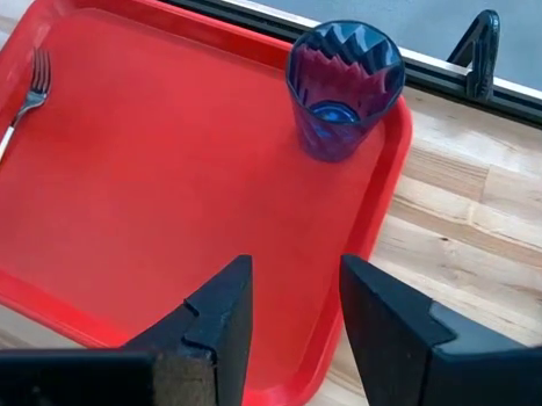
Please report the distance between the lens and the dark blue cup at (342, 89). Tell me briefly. About 36.2 cm from the camera.
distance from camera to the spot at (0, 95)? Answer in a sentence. The spot at (0, 95) sits about 41.8 cm away.
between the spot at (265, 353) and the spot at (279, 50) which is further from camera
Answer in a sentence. The spot at (279, 50) lies farther out.
